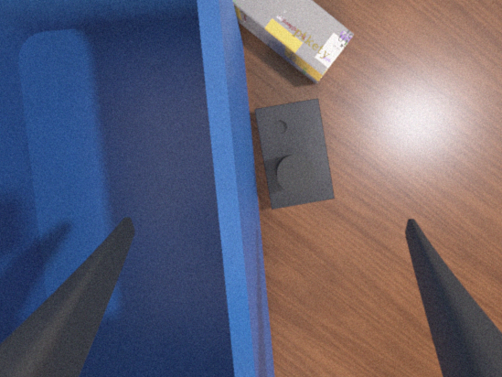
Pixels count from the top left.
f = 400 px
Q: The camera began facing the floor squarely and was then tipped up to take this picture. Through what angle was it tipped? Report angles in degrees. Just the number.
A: 5
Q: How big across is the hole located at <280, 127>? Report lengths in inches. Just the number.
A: 0.4
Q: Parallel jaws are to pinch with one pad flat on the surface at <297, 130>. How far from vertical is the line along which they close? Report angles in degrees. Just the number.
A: 0
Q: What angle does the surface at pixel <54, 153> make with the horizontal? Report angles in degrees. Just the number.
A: 0
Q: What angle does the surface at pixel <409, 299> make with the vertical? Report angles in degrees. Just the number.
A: 90
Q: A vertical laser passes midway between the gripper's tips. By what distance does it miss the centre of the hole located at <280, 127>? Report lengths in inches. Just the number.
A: 1.8
